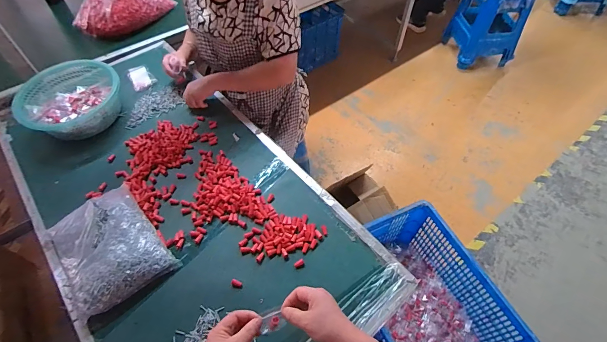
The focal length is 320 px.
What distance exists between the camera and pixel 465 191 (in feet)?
5.762

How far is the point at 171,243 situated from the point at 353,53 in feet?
6.525

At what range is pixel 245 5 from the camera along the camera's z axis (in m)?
0.916

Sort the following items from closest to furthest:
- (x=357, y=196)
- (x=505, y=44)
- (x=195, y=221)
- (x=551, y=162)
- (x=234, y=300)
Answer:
(x=234, y=300) < (x=195, y=221) < (x=357, y=196) < (x=551, y=162) < (x=505, y=44)

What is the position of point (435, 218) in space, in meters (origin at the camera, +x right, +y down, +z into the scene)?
(0.520, 0.186, 1.271)

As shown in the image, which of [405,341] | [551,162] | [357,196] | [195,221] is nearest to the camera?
[195,221]

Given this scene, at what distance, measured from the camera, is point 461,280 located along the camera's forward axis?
126.9 cm

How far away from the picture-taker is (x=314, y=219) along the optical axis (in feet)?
2.620

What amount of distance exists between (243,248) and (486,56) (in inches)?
91.96

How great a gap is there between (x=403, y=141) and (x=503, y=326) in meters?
1.099

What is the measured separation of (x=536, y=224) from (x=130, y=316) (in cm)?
182.7

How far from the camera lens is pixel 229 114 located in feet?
3.285

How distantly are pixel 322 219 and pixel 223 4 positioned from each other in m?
0.689

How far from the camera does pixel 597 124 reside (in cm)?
205.3

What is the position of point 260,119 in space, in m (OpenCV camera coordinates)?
(-0.154, -0.184, 1.156)

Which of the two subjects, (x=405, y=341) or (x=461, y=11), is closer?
(x=405, y=341)

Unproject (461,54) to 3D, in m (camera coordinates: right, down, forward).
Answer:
(1.119, -0.823, 2.290)

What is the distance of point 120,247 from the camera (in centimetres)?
70.1

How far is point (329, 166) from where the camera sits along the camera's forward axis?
1.830 meters

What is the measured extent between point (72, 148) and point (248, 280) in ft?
2.088

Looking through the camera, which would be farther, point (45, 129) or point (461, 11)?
point (461, 11)

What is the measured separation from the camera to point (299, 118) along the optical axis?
1.227 metres

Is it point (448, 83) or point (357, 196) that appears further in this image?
point (448, 83)
